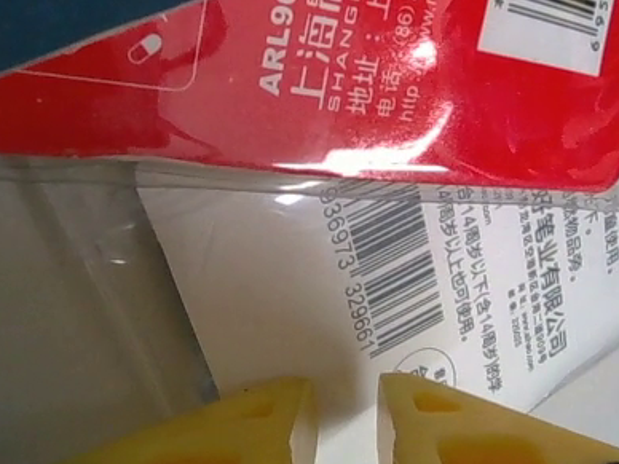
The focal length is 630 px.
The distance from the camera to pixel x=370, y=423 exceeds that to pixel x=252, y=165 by 4cm.
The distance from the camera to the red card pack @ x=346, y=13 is 7cm.
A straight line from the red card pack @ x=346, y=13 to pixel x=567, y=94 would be 4cm long.
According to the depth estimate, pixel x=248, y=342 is 9cm from the camera.
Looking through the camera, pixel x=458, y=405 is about 8cm away.
